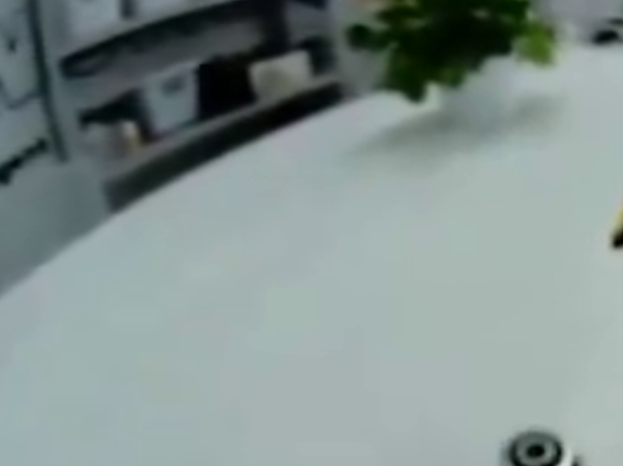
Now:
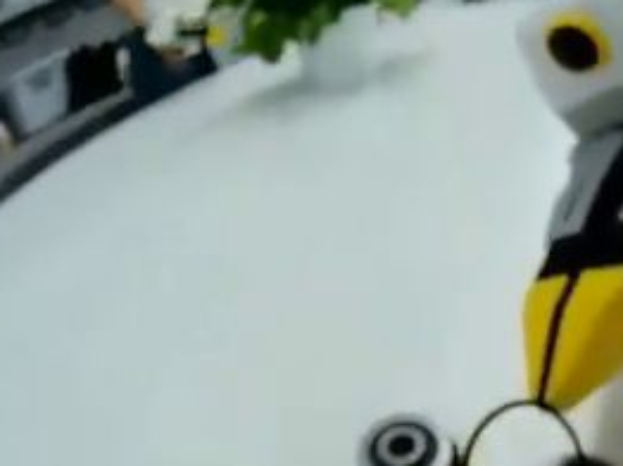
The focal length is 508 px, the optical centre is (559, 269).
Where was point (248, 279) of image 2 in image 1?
[401, 305]
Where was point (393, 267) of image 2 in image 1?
[531, 308]
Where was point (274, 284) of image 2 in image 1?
[425, 312]
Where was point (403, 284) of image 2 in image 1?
[539, 324]
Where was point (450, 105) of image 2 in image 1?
[583, 159]
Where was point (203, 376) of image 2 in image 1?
[359, 383]
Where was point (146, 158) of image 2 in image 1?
[291, 178]
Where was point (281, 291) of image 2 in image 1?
[432, 319]
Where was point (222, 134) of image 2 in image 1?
[367, 164]
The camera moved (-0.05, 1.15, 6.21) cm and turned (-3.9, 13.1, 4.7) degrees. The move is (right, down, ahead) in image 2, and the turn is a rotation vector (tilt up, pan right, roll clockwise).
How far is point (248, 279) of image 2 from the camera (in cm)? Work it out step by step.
Same point in image 1: (401, 305)
Lens distortion: too large to triangulate
Depth by eye ≈ 31.9 cm
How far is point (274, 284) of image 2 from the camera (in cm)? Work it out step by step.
Same point in image 1: (425, 312)
Lens distortion: too large to triangulate
Depth by eye ≈ 31.5 cm
